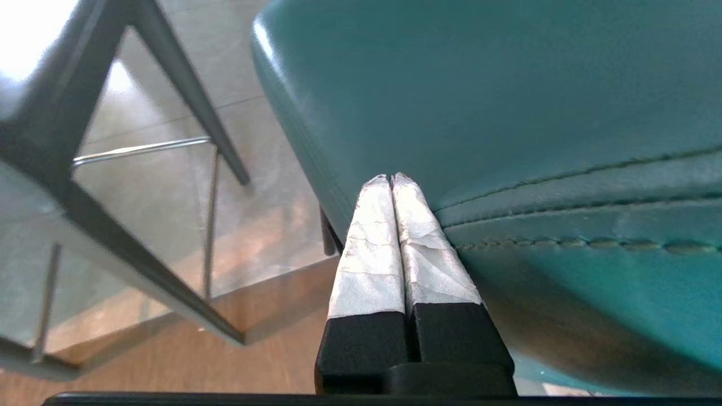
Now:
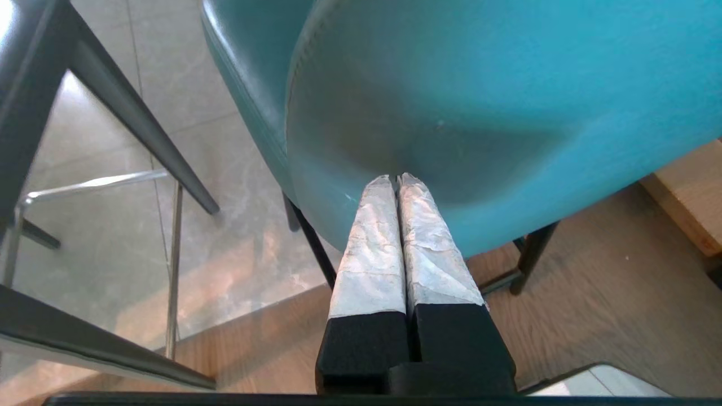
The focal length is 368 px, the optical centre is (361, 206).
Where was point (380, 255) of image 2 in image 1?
on the gripper
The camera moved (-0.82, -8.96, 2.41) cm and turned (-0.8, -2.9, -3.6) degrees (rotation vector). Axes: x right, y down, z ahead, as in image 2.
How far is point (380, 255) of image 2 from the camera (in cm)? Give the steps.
In image 1: it moves with the camera, so can't triangulate
Depth ≈ 9.7 cm
